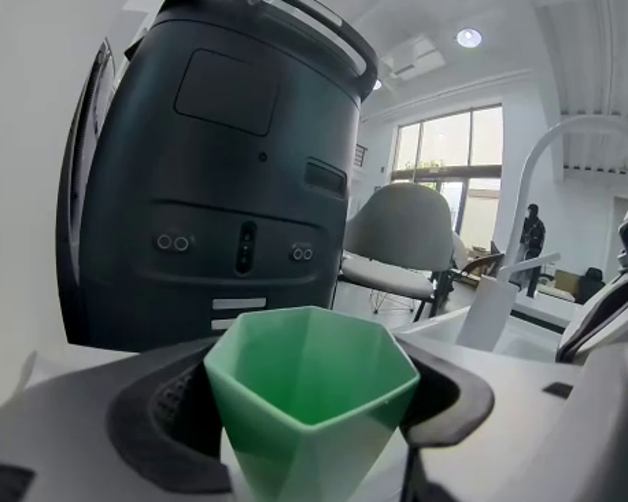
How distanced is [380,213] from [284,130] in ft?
1.48

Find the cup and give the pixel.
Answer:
(310, 410)

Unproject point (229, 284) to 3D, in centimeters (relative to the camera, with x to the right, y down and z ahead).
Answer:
(-14.1, 5.8, 33.1)

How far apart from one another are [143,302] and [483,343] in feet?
1.59

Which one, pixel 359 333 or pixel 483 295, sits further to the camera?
pixel 483 295

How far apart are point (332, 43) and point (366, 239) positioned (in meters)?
0.58

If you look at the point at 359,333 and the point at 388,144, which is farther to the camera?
the point at 388,144

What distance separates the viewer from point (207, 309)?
0.32m

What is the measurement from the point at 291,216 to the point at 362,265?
59.4cm

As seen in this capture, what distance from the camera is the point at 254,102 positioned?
280 millimetres

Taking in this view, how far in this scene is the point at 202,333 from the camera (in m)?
0.32

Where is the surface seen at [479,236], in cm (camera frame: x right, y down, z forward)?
(370.1, -26.7, 393.6)

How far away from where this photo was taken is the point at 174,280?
0.919ft

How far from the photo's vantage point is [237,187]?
0.995 ft

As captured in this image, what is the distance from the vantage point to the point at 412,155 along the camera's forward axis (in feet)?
17.69

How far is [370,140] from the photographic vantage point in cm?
631.4

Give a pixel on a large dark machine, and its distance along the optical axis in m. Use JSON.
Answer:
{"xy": [228, 157], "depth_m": 0.283}

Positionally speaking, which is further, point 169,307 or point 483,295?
point 169,307

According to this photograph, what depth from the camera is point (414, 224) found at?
62.4cm
